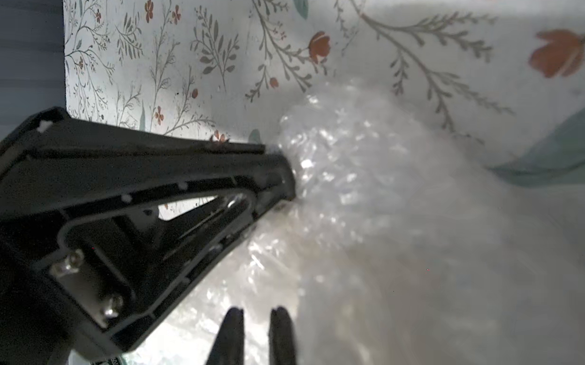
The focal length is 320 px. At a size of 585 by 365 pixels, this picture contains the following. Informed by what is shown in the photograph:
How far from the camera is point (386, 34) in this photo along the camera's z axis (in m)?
0.114

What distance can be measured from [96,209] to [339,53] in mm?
102

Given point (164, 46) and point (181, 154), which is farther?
point (164, 46)

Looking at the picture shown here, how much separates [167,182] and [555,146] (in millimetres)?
105

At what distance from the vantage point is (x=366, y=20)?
0.388ft

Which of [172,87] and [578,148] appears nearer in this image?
[578,148]

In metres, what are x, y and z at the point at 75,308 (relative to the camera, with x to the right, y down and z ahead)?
(-0.062, 0.033, 0.089)

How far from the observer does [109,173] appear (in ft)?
0.276

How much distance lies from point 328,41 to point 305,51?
0.013m

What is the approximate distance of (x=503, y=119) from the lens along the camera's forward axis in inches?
3.85

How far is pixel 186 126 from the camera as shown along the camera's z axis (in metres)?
0.217

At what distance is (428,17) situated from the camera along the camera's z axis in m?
0.105

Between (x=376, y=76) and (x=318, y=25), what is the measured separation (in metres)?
0.035

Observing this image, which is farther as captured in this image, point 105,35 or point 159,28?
point 105,35

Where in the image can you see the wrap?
(385, 209)

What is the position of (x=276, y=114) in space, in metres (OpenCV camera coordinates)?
(-0.009, -0.033, 0.158)

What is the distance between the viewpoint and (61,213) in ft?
0.259

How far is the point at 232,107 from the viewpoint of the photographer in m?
0.180
